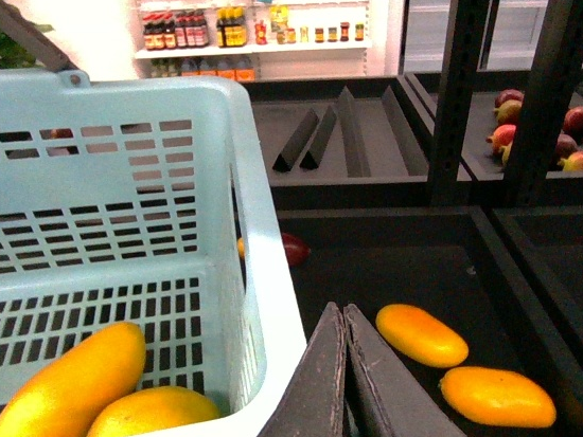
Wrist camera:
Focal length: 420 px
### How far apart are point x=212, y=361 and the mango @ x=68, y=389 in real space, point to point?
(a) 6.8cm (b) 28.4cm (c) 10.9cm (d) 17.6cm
c

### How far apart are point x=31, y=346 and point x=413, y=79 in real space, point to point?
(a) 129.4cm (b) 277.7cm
a

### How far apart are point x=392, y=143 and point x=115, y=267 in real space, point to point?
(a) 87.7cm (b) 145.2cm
a

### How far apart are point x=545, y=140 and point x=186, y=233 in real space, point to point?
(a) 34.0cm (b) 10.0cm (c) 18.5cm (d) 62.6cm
d

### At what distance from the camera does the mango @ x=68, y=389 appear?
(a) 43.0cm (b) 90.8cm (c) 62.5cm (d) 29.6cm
d

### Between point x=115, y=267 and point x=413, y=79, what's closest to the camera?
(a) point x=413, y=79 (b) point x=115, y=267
b

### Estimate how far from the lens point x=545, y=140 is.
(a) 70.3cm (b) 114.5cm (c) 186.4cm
a

